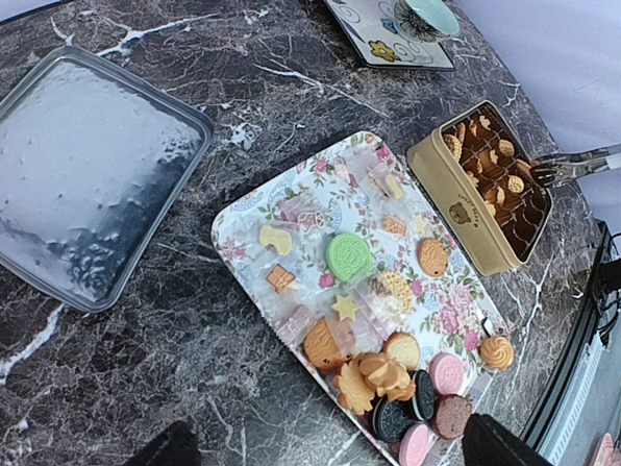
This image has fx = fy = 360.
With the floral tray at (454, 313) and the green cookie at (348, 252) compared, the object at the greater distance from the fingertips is the floral tray.
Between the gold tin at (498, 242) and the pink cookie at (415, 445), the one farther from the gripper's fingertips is the gold tin.
